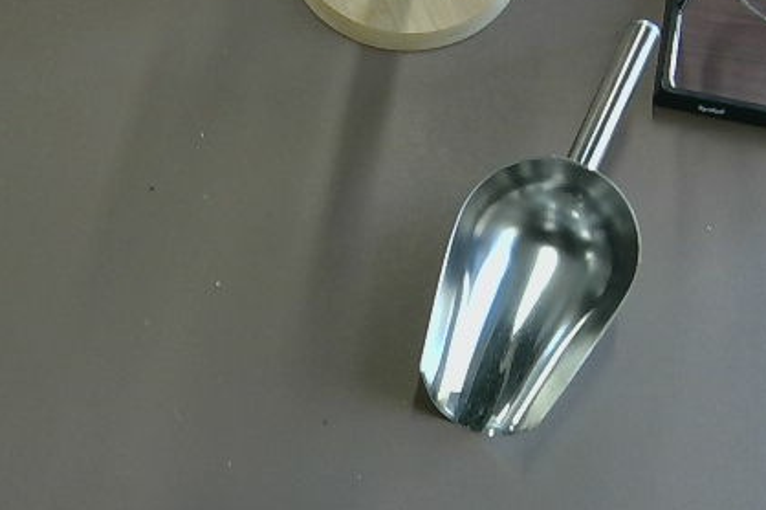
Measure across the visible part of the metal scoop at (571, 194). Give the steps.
Physical span ≈ 24.8 cm
Edges: (458, 421), (656, 26)
Apparent span = √((656 - 458)² + (421 - 26)²) = 442 px
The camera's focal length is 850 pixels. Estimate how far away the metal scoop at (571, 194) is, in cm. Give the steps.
Distance = focal length × physical span / apparent span = 850 × 24.8 / 442 = 47.7 cm
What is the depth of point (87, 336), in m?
0.458
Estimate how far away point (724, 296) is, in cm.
47.6
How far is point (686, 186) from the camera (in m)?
0.498
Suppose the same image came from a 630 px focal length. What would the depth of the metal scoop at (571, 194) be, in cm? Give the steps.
Distance = focal length × physical span / apparent span = 630 × 24.8 / 442 = 35.3 cm
